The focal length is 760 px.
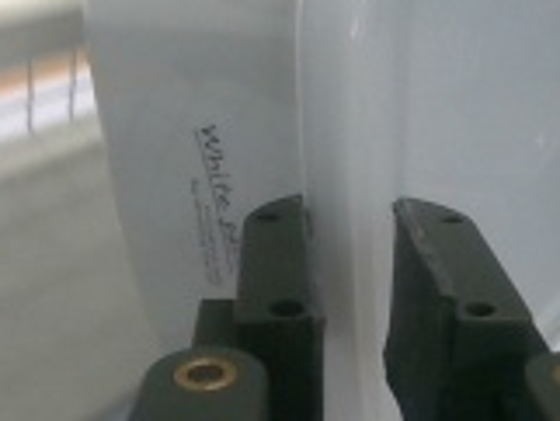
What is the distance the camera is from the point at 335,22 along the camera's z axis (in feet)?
0.369

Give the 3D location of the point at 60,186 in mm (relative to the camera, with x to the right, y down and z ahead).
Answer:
(-109, -11, 383)

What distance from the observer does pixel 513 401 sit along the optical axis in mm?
82

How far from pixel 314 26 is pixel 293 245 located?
0.034 meters

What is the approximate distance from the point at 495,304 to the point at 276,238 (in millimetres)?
32

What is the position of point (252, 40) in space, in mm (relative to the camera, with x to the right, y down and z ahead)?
(-5, -30, 139)

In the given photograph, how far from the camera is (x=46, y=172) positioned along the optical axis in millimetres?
387

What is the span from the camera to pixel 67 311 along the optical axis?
0.332m

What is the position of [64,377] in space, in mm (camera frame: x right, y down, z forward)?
(-89, 69, 308)

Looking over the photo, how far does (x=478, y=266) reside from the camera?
0.095 metres

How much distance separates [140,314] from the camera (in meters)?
0.340

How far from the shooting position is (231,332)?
0.089 m

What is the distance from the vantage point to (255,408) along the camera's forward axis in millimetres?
69

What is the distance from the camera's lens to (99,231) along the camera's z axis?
36.9cm

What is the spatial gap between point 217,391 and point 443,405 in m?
0.028
